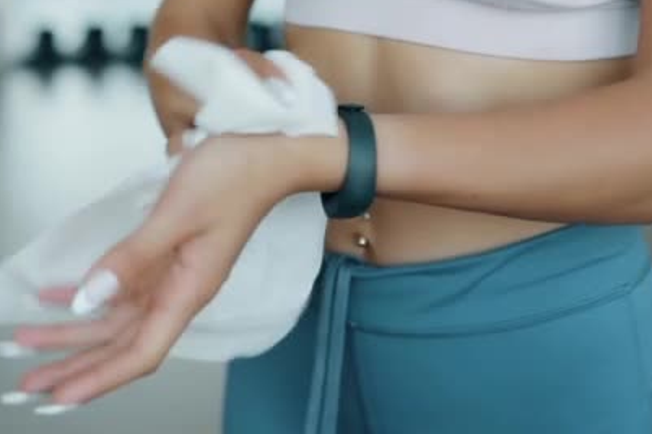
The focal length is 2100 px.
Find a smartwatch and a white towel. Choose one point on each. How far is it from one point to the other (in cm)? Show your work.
Smartwatch: at (355, 166), depth ≈ 121.0 cm
White towel: at (127, 207), depth ≈ 127.8 cm
Difference across the image ≈ 13.8 cm
Depth difference = 127.8 − 121.0 = 6.8 cm
Total distance = √(difference across the image² + depth difference²) = √(13.8² + 6.8²) = 15.4 cm
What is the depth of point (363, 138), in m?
1.21
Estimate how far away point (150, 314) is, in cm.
116.0
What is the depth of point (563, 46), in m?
1.37
